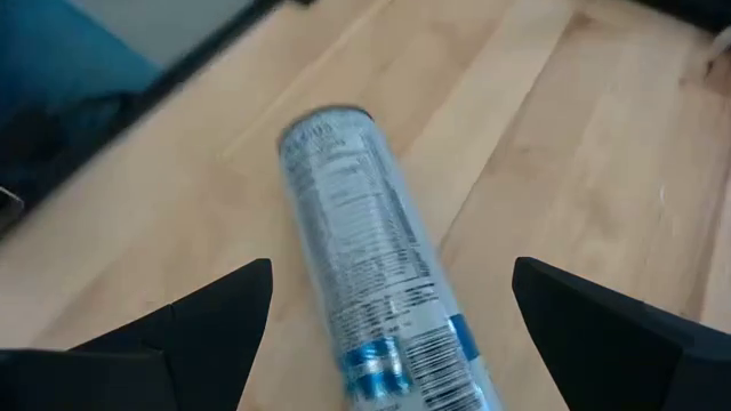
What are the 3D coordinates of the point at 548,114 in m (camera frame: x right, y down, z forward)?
(0.124, -0.061, 0.245)

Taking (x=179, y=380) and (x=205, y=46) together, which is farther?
(x=205, y=46)

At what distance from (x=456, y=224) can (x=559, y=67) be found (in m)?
0.153

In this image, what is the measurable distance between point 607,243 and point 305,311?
170 mm

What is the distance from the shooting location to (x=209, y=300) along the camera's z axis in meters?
0.076

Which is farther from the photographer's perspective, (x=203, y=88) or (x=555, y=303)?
(x=203, y=88)

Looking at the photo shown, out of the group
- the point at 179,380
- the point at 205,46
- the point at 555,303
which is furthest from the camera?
the point at 205,46

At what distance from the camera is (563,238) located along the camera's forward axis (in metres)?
0.207

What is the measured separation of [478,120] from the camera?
0.786ft

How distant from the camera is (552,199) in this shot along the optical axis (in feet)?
0.712

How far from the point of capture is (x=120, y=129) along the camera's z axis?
0.730 feet

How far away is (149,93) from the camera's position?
0.235m

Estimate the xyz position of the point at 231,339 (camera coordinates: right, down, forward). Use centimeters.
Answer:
(-2.8, 2.9, 8.0)

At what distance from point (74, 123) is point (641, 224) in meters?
0.332

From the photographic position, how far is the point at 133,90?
23.4 centimetres

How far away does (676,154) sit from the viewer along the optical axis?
236 mm

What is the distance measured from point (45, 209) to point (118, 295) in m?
0.068
